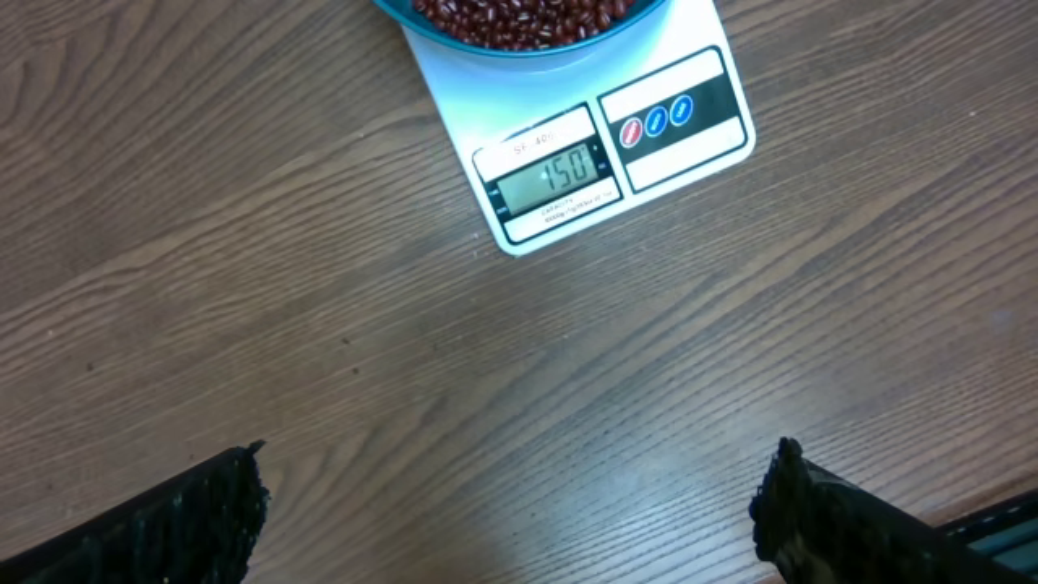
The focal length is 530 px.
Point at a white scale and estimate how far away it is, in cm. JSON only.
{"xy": [589, 128], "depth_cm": 28.2}
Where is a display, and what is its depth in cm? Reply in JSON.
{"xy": [553, 177], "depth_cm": 28.9}
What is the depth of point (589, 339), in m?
0.316
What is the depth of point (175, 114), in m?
0.308
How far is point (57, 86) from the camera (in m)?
0.308
